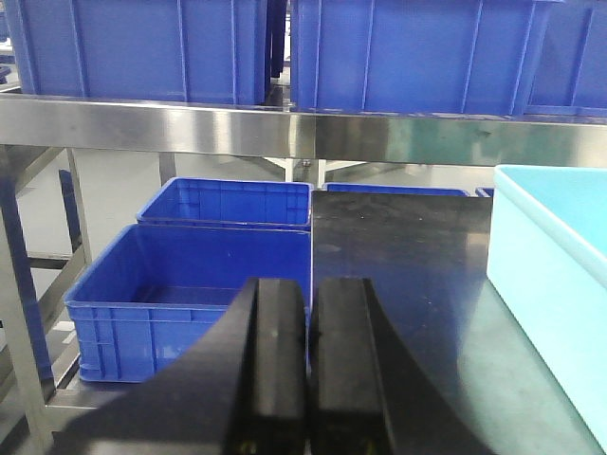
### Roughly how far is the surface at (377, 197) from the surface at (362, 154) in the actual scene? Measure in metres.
0.068

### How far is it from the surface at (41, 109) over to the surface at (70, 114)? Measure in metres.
0.035

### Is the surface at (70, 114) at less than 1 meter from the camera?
yep

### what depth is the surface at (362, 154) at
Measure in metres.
0.585

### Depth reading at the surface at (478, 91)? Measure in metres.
0.636

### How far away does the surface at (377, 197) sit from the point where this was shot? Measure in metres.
0.620

